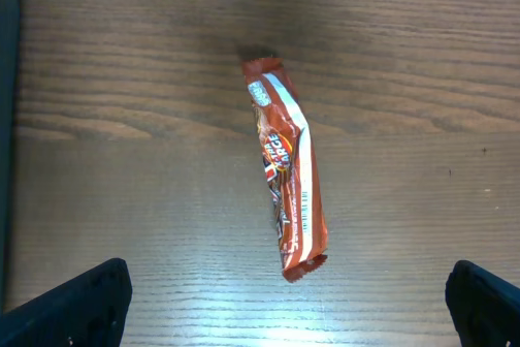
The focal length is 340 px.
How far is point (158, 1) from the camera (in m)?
0.278
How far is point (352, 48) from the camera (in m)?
0.292
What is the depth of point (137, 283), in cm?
26.9
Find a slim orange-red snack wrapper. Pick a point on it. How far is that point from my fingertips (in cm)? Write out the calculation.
Where the fingertips would meet: at (284, 280), depth ≈ 9.5 cm
Slim orange-red snack wrapper: at (282, 125), depth ≈ 25.8 cm
Forward = object depth - fingertip depth = 25.8 - 9.5 = 16.3 cm
Right of the fingertips ≈ -0.3 cm
Down from the fingertips ≈ -6.2 cm
Total distance = √(forward² + right² + down²) = √(16.3² + (-0.3)² + (-6.2)²) = 17.4 cm
